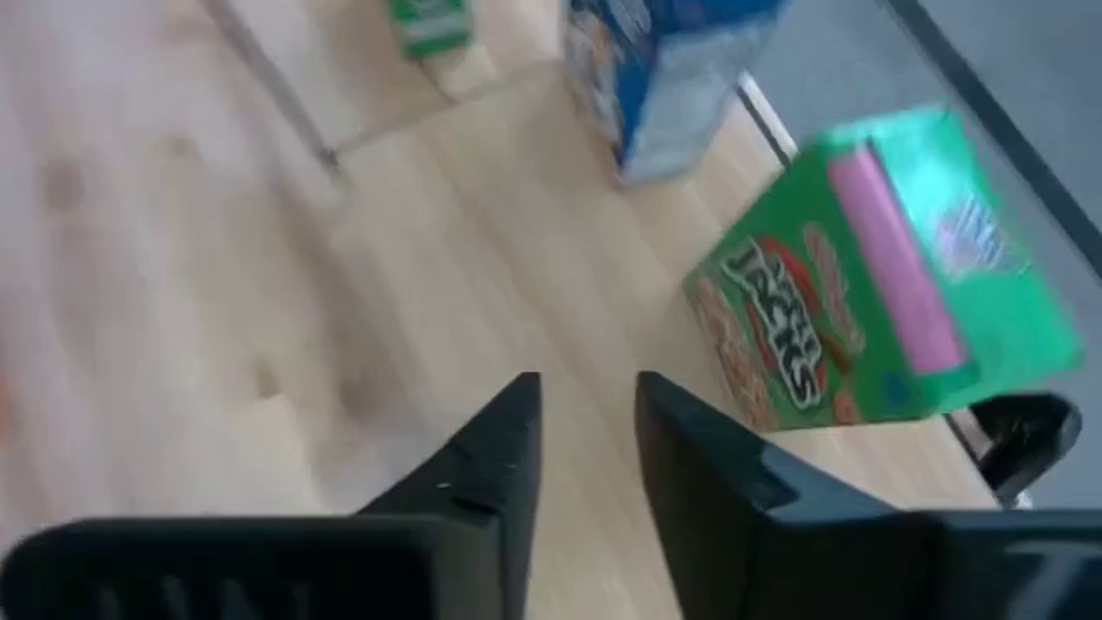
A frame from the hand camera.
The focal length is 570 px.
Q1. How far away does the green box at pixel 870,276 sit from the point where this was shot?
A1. 5.3 in

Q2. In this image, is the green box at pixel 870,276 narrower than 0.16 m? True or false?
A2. true

